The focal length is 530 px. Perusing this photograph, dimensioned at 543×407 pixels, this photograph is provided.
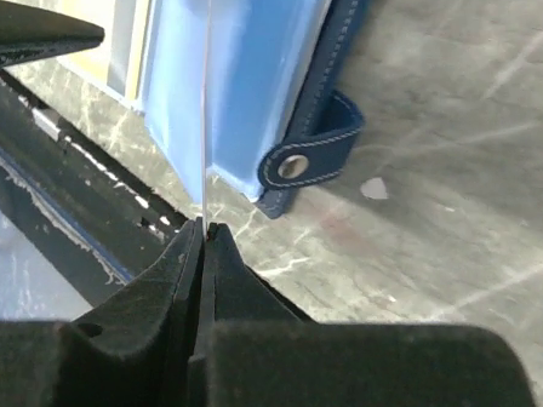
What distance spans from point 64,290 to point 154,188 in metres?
0.16

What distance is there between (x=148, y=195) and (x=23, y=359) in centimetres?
25.2

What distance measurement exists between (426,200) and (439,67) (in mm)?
44

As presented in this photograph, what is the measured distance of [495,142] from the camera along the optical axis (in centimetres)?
15.7

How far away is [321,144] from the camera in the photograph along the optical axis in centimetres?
16.2

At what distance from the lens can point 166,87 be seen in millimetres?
210

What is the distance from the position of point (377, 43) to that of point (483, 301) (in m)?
0.09

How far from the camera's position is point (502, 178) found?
0.16 meters

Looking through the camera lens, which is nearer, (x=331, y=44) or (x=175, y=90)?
(x=331, y=44)

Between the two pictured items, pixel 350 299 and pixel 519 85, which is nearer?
pixel 519 85

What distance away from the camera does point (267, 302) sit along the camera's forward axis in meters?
0.09

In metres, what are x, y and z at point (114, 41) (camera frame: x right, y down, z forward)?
(-0.070, -0.072, 0.224)

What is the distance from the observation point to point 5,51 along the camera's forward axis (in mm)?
133

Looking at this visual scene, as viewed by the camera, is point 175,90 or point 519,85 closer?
point 519,85

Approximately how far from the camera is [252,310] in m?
0.08

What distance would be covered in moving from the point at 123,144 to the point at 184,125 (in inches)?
3.05

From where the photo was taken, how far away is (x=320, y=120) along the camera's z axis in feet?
0.59

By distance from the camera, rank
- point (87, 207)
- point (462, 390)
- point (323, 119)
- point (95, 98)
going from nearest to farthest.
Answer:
point (462, 390) → point (323, 119) → point (95, 98) → point (87, 207)

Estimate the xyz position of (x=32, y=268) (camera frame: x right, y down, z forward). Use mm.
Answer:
(-190, 52, 406)

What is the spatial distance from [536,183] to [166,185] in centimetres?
16.7

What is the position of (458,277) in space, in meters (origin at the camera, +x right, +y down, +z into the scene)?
(0.061, 0.024, 0.182)

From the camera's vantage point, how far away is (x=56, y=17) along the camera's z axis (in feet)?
0.52

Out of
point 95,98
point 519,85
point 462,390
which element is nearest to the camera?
point 462,390
